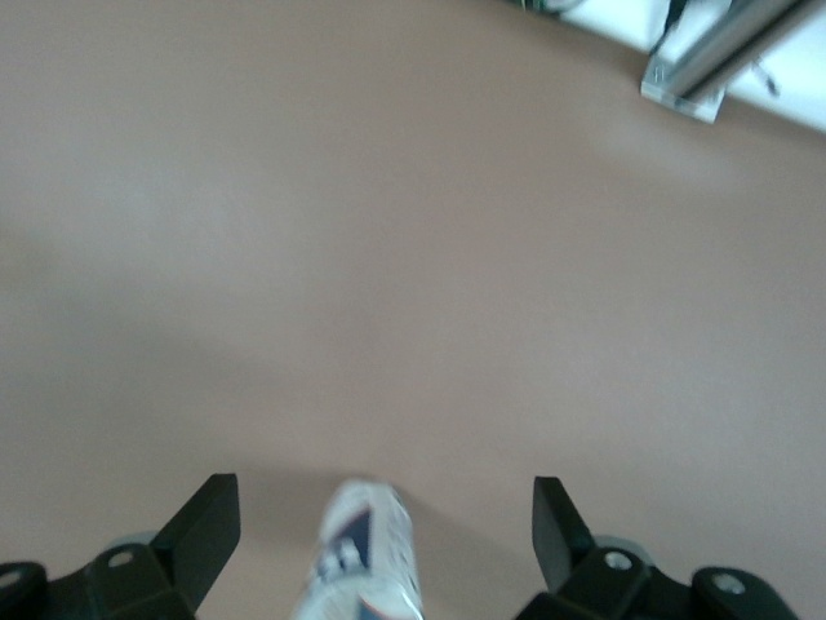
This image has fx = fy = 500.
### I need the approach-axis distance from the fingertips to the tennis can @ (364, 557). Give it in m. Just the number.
0.159

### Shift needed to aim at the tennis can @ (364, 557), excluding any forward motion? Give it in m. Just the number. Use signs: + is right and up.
[-0.025, -0.114]

